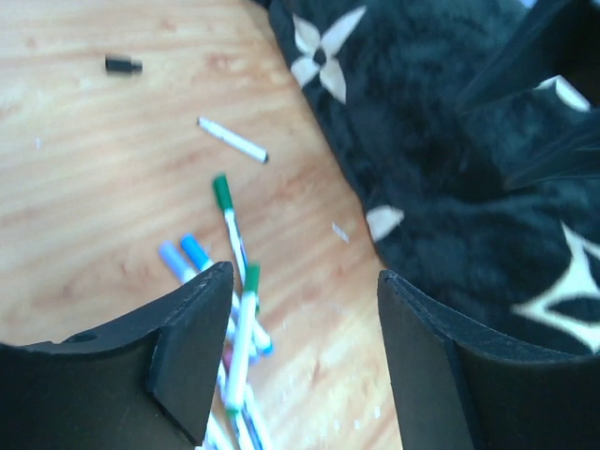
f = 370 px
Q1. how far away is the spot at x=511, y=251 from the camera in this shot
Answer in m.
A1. About 0.327 m from the camera.

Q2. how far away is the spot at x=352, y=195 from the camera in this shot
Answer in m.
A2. About 0.459 m from the camera.

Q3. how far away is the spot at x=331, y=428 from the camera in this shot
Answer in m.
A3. About 0.312 m from the camera.

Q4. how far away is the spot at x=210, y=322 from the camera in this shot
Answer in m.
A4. About 0.114 m from the camera.

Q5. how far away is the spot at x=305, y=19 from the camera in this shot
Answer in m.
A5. About 0.476 m from the camera.

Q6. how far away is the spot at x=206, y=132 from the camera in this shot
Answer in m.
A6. About 0.392 m from the camera.

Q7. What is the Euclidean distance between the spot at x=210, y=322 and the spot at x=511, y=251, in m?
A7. Around 0.303 m, point to point.

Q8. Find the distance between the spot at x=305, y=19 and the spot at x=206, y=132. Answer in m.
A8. Just about 0.218 m.

